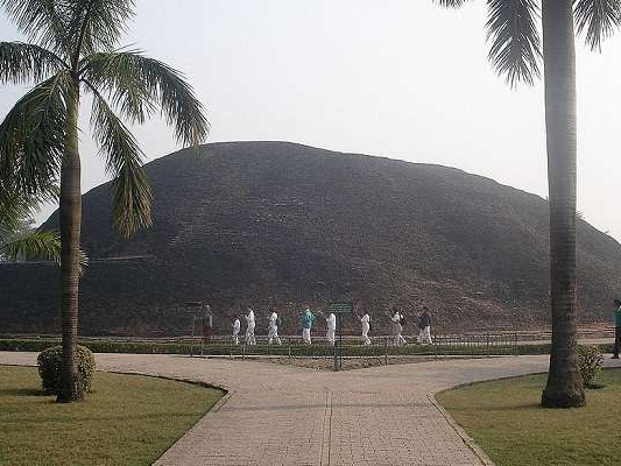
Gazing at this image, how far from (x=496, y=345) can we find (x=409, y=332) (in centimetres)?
1191

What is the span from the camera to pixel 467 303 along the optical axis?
47.3 m

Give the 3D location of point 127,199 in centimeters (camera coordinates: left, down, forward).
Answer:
(345, -63, 1464)

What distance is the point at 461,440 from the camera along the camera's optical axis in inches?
392

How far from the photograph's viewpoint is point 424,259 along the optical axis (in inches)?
2033

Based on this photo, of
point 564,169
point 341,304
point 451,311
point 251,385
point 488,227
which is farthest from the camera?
point 488,227

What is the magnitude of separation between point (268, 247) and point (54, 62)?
36.1m

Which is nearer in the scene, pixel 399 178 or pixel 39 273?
pixel 39 273

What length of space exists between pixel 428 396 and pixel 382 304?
99.5ft

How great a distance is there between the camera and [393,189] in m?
59.6

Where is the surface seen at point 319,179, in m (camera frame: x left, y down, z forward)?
(-0.72, -4.07, 59.19)

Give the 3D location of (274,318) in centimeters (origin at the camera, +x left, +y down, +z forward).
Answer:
(165, 391, 3521)

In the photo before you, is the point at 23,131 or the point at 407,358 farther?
the point at 407,358

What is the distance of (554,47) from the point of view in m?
13.9

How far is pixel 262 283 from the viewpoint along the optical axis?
46718mm

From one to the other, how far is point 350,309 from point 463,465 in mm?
13156

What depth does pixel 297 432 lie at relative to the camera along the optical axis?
35.3 ft

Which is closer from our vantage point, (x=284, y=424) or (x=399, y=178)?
(x=284, y=424)

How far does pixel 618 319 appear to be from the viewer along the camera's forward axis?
73.3ft

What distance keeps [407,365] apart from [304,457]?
1491cm

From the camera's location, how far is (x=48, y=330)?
143 feet

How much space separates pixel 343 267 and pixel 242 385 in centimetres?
3111

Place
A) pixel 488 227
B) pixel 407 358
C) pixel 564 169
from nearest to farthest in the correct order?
pixel 564 169, pixel 407 358, pixel 488 227
